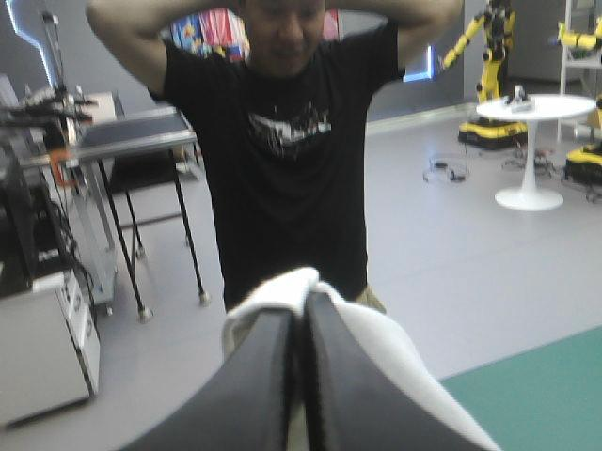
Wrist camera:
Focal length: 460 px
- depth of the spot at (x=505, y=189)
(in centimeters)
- approx. 372.1 cm
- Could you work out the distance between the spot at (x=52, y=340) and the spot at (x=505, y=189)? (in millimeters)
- approx. 3273 mm
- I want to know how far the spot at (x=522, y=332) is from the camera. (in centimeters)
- approx. 214.7 cm
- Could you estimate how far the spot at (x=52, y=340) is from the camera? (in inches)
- approx. 82.6 in
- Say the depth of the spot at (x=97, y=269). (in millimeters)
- approx. 3009 mm
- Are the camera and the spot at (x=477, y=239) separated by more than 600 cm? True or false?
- false
